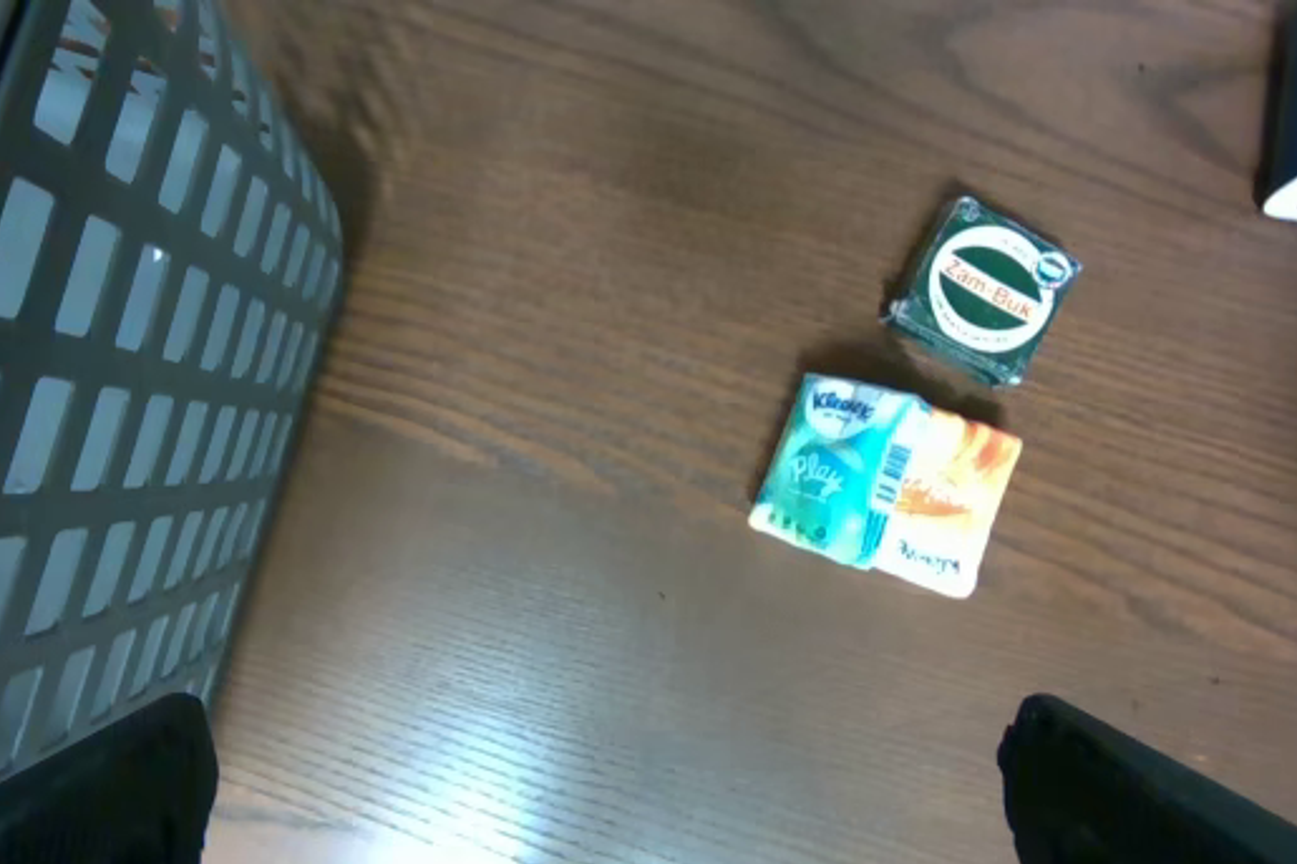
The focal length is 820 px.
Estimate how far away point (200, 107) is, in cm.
21.0
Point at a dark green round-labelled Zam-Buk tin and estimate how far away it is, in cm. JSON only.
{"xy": [993, 275], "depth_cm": 36.0}
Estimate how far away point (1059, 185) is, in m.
0.384
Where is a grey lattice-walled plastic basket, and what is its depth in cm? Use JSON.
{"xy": [66, 243], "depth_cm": 17.0}
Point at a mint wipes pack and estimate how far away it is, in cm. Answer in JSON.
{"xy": [837, 469], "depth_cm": 34.1}
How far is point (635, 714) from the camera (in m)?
0.378
